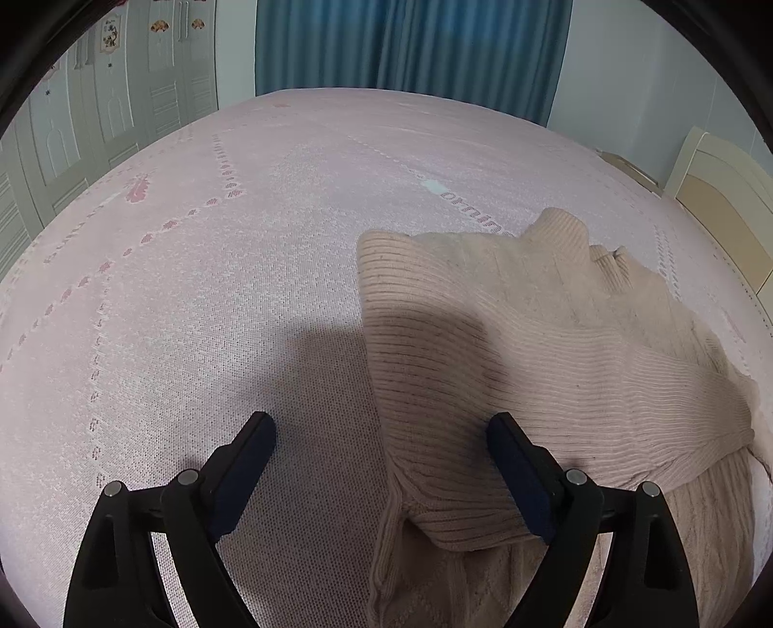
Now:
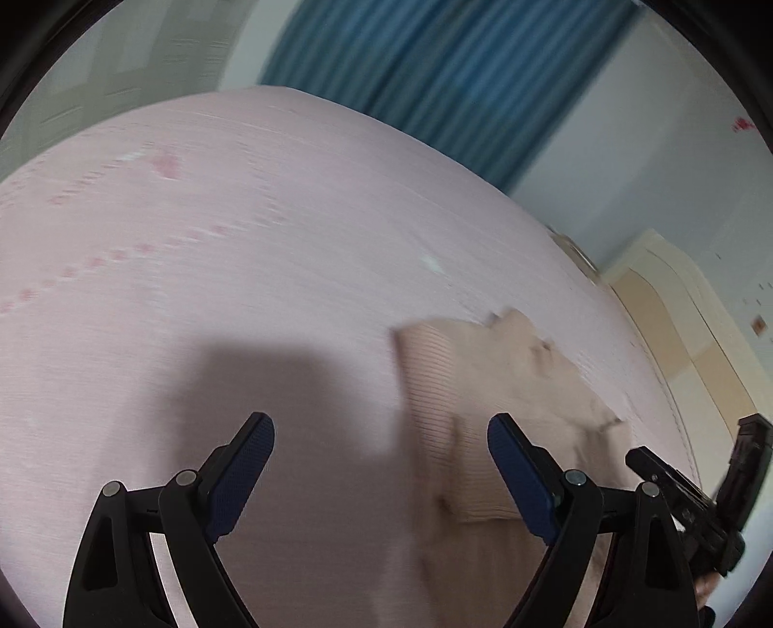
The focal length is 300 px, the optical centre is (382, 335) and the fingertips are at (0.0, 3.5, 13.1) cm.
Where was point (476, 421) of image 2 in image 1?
[492, 382]
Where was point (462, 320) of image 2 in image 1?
[471, 233]
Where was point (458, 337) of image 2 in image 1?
[458, 254]
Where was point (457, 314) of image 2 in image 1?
[468, 230]
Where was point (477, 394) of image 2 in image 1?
[499, 332]
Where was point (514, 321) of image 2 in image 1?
[557, 223]
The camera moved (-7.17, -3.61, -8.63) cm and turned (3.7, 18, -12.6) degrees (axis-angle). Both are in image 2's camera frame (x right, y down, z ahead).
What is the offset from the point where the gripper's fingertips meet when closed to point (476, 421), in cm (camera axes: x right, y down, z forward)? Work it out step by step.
Same point in image 1: (492, 382)
Lens distortion: small
Corrected for the turn = (492, 382) rotated by (-3.7, -18, 12.6) degrees = (380, 411)
Disparity in x = 380 - 476 = -96 px
Pixels from centre = 380 - 382 = -2 px
Depth = (focal length · move right - pixels from centre · move ahead) / disparity = (300 · (-7.17) - (-2) · (-8.63)) / (-96) = (-2151 - 17.26) / (-96) = -2168.26 / (-96) = 22.6 cm
Right of the camera ≈ 7.6 cm
Down from the camera ≈ 7.0 cm
Offset = (right, down, depth) - fingertips = (7.6, 7.0, 22.6) - (0.0, 3.5, 13.1) = (7.6, 3.5, 9.5) cm
Between the fingers? no
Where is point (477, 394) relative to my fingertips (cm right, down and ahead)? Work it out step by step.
Same point in image 1: (499, 332)
Lens distortion: small
Corrected for the turn = (499, 332) rotated by (-3.7, -18, 12.6) degrees = (396, 365)
Disparity in x = 396 - 477 = -81 px
Pixels from centre = 396 - 382 = 14 px
Depth = (focal length · move right - pixels from centre · move ahead) / disparity = (300 · (-7.17) - 14 · (-8.63)) / (-81) = (-2151 - (-120.82)) / (-81) = -2030.18 / (-81) = 25.1 cm
Right of the camera ≈ 8.3 cm
Down from the camera ≈ 5.2 cm
Offset = (right, down, depth) - fingertips = (8.3, 5.2, 25.1) - (0.0, 3.5, 13.1) = (8.3, 1.7, 12.0) cm
Between the fingers? no
